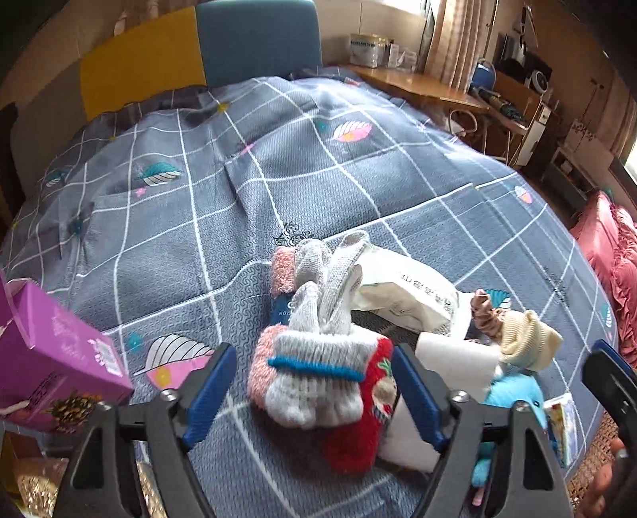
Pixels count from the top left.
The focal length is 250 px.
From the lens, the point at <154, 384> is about 0.159 m away.
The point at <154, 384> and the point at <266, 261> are 0.148 m apart.
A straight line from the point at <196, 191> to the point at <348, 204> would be 0.210 m long.
